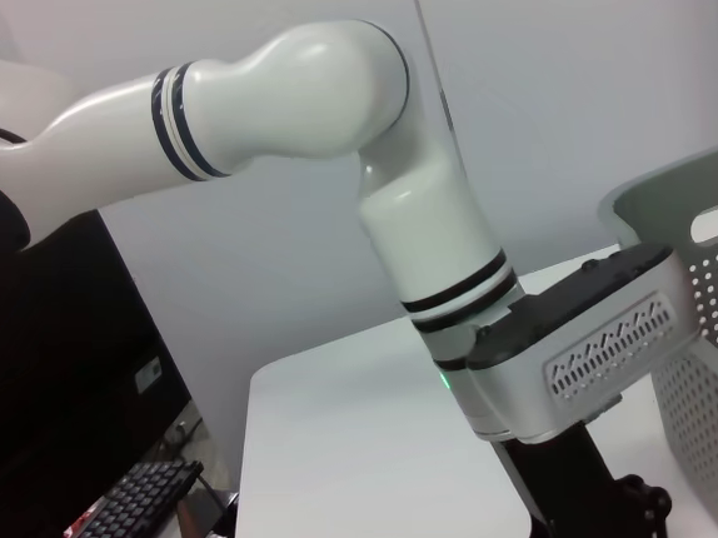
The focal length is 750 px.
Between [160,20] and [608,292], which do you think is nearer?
[608,292]

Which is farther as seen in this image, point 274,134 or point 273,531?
point 273,531

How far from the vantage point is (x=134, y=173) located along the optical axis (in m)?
0.416

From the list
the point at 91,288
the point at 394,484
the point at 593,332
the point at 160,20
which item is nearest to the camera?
the point at 593,332

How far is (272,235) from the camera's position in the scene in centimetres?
88.8

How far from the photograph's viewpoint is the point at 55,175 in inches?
16.46

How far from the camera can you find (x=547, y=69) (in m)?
0.824

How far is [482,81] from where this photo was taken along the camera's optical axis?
2.719 ft

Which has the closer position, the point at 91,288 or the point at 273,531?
the point at 273,531

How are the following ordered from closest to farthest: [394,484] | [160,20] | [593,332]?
[593,332] → [394,484] → [160,20]

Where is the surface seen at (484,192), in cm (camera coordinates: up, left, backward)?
(9.0, -14.7, -88.3)

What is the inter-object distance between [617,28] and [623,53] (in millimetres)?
28

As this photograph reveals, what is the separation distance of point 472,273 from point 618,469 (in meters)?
0.245

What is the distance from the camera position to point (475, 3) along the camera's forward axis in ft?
2.598

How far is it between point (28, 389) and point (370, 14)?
55.7cm

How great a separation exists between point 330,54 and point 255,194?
52.1cm

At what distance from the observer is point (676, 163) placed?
1.655ft

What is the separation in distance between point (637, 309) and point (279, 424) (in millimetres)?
477

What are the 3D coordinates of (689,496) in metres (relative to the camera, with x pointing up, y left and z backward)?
(-0.149, -0.217, -0.496)

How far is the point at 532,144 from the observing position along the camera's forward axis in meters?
0.860

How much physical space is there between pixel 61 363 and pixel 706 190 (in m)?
0.722

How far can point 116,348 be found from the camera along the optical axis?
0.976 metres

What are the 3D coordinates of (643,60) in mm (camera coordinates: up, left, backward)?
(225, -308, -816)
